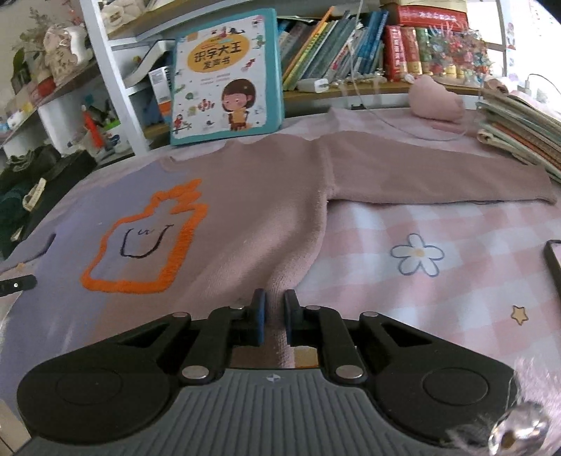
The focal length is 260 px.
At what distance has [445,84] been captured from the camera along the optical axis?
422 millimetres

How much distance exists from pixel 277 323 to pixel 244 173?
197 millimetres

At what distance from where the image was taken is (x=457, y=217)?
184mm

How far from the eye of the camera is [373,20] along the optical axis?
0.396 m

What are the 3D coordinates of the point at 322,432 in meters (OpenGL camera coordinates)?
(0.010, -0.038, -0.038)

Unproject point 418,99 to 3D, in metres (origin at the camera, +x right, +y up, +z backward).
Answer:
(0.250, 0.230, -0.354)

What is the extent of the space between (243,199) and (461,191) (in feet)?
0.705

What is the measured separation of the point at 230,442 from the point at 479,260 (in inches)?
7.66

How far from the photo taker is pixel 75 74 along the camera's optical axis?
1.471ft

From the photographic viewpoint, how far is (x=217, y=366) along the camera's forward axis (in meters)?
0.059

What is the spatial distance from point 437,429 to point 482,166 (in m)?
0.292

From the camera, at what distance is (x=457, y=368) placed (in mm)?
48

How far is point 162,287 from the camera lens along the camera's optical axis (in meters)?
0.172

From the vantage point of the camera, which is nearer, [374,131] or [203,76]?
[374,131]

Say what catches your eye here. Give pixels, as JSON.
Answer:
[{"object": "phone", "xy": [554, 259]}]

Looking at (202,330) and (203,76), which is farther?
(203,76)

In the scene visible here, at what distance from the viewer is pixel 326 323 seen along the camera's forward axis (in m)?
0.080

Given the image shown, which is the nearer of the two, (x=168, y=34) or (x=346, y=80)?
(x=346, y=80)
